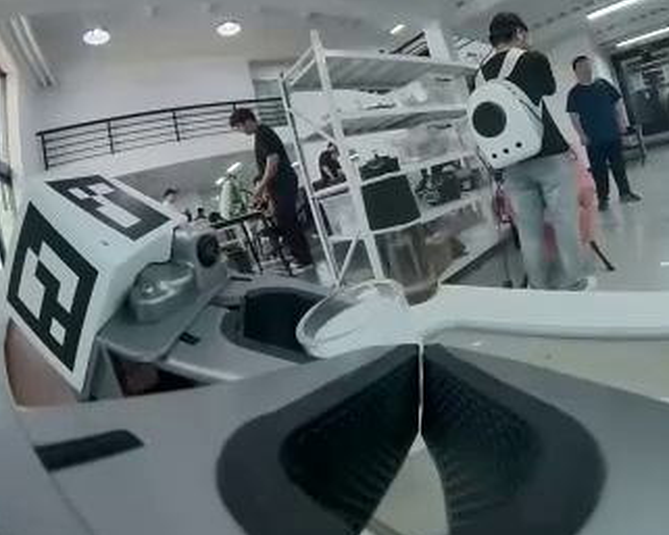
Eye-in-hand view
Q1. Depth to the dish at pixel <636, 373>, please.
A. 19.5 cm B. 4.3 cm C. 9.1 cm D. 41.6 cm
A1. A

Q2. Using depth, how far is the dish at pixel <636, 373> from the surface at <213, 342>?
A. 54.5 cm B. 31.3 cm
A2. B

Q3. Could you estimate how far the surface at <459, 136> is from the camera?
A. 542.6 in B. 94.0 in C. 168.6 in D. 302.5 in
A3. B

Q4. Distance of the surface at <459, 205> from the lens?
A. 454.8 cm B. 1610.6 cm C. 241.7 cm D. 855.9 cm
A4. C

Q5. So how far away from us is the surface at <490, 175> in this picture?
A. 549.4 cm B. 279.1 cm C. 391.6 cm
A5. B

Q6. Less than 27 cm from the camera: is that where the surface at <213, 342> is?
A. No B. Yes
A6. B

